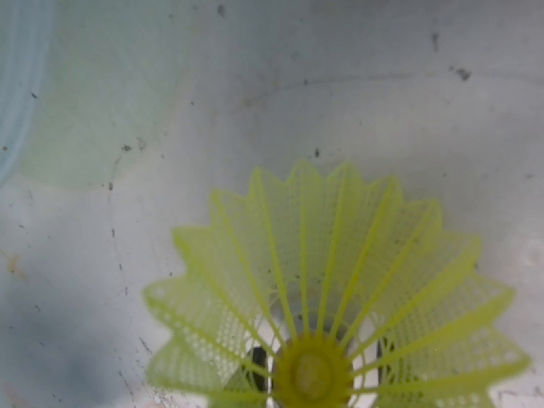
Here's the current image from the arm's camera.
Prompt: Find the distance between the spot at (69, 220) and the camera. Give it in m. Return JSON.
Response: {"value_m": 0.148}

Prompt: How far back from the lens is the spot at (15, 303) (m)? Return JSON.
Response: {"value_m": 0.212}

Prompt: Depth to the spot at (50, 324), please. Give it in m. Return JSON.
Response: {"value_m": 0.199}

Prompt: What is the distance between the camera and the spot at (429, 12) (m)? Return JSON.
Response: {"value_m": 0.055}

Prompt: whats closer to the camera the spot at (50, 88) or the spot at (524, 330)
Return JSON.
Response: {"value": "spot at (524, 330)"}

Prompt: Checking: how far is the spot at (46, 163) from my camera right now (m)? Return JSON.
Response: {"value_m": 0.140}

